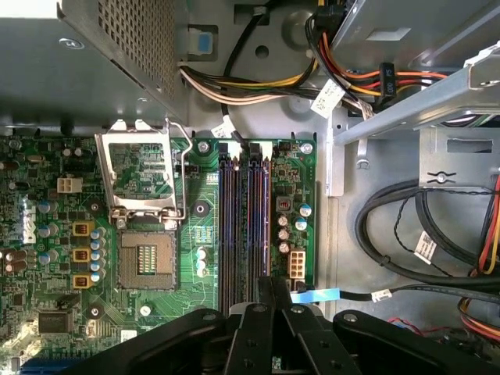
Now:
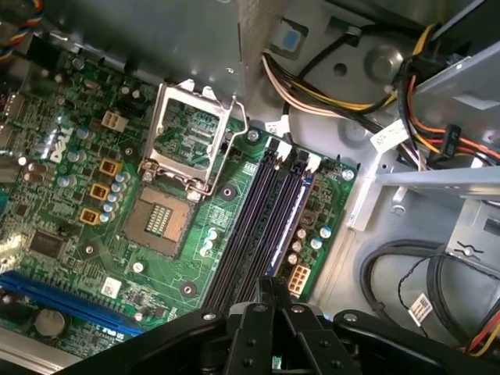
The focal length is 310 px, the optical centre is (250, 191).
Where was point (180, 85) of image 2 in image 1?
[113, 128]
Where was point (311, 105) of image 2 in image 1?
[246, 96]
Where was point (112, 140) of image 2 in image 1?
[76, 202]
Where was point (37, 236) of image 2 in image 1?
[42, 318]
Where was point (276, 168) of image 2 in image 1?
[236, 168]
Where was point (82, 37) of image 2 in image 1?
[11, 118]
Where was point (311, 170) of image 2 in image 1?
[268, 158]
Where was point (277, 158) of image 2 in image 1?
[232, 159]
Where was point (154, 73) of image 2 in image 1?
[91, 124]
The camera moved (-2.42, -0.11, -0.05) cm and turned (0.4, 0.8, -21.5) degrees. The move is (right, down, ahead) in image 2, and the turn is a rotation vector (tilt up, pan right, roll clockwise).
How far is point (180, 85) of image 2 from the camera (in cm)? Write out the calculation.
Same point in image 1: (113, 128)
Lens distortion: small
With the camera's turn undone = (113, 128) rotated by (-0.4, -0.8, 21.5) degrees = (141, 83)
Disparity in x = 141 - 180 = -39 px
Pixels from centre = 141 - 250 = -109 px
Depth = (focal length · move right - pixels from centre · move ahead) / disparity = (310 · (-2.42) - (-109) · (-0.05)) / (-39) = (-750.2 - 5.45) / (-39) = -755.65 / (-39) = 19.4 cm
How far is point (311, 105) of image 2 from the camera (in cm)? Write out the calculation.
Same point in image 1: (246, 96)
Lens distortion: small
With the camera's turn undone = (246, 96) rotated by (-0.4, -0.8, 21.5) degrees = (276, 103)
Disparity in x = 276 - 311 = -35 px
Pixels from centre = 276 - 250 = 26 px
Depth = (focal length · move right - pixels from centre · move ahead) / disparity = (310 · (-2.42) - 26 · (-0.05)) / (-35) = (-750.2 - (-1.3)) / (-35) = -748.9 / (-35) = 21.4 cm
